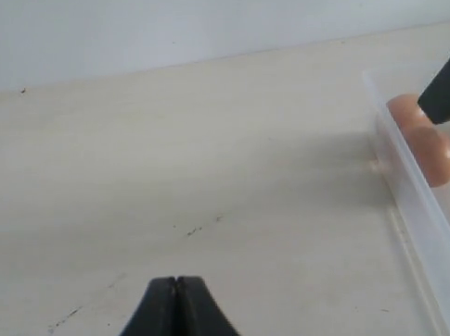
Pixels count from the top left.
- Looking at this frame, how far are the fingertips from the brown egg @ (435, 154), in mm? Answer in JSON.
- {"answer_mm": 314}
